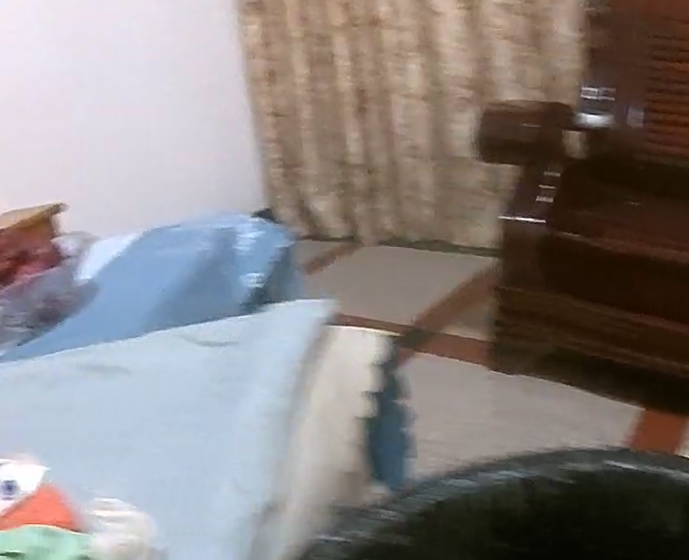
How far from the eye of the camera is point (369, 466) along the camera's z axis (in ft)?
1.610

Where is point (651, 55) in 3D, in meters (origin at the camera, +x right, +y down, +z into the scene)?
(0.850, -0.697, 1.473)

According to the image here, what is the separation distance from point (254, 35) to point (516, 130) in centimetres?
176.7

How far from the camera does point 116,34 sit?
2.104m

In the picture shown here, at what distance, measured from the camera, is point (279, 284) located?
3.776ft

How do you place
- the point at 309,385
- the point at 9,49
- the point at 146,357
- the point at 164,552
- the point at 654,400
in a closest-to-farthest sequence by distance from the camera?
the point at 164,552 → the point at 309,385 → the point at 146,357 → the point at 654,400 → the point at 9,49

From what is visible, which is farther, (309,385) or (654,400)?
(654,400)

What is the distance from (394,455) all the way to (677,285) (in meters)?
0.761

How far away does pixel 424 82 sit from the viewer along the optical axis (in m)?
2.186

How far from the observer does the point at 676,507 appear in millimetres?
264

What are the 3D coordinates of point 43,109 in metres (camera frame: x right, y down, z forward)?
(-1.067, -0.670, 1.907)

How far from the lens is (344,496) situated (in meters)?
0.409

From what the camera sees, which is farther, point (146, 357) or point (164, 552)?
point (146, 357)

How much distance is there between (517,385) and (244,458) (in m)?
1.094

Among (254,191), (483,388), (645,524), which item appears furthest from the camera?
(254,191)

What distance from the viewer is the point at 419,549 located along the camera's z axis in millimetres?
280

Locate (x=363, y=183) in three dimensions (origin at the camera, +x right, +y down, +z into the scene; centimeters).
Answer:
(7.9, -41.0, 249.6)

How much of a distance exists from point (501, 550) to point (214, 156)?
2.471 m

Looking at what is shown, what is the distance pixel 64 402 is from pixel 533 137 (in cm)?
101.5

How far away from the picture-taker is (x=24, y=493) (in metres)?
0.385

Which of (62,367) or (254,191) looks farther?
(254,191)

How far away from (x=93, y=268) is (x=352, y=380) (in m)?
0.687

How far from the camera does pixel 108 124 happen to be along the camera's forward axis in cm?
213.4
